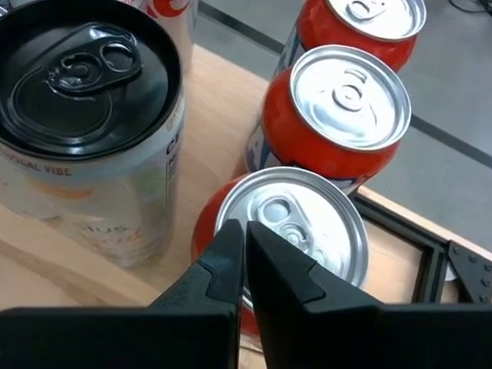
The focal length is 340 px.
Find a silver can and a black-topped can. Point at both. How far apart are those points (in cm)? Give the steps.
Silver can: pixel (285, 198), depth ≈ 12.3 cm
Black-topped can: pixel (73, 85), depth ≈ 8.5 cm
Difference in the image plane ≈ 6.9 cm
Depth difference = 12.3 − 8.5 = 3.8 cm
Straight-line distance = √(difference in the image plane² + depth difference²) = √(6.9² + 3.8²) = 7.9 cm
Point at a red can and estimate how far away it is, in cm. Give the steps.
Location: (376, 26)
Edges: (289, 38), (418, 32)
Size in the image = √((418 − 289)² + (38 − 32)²) = 129 px
Actual size ≈ 6.5 cm
Depth = focal length × actual size ÷ size in the image = 340 × 6.5 ÷ 129 = 17.1 cm
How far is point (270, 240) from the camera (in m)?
0.089
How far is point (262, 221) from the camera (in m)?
0.118
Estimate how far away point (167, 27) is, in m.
0.219
